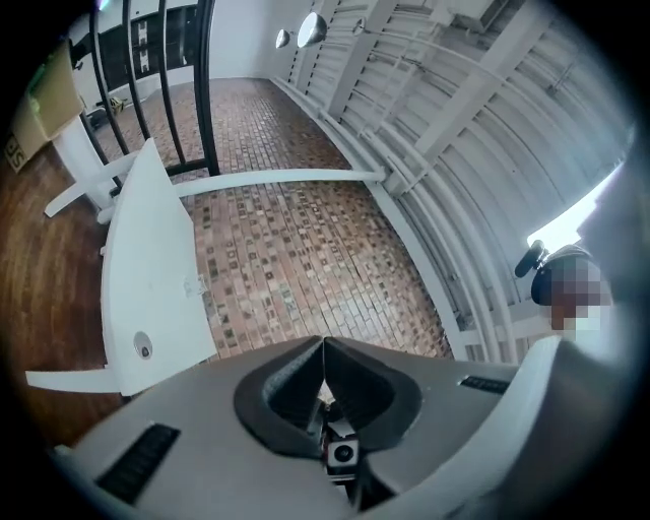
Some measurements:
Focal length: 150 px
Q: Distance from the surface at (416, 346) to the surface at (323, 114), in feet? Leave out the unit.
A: 12.0
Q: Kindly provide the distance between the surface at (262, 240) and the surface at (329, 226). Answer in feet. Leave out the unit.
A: 1.9
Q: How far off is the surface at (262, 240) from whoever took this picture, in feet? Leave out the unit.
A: 3.5
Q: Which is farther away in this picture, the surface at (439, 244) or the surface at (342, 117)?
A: surface at (342, 117)
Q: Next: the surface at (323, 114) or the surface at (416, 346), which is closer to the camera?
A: surface at (416, 346)
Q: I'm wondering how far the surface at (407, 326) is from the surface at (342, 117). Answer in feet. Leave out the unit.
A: 12.2
